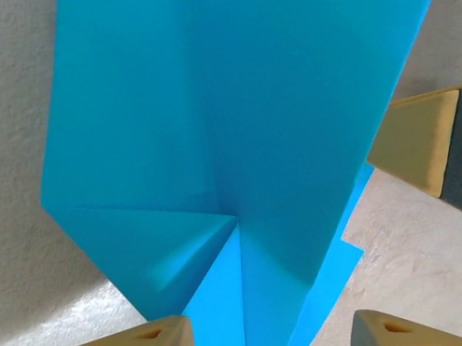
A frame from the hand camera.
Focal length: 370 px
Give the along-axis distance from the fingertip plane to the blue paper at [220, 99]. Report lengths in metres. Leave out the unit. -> 0.021
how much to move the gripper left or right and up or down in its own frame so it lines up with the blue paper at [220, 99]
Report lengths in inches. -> 0.5 left; 2.1 up
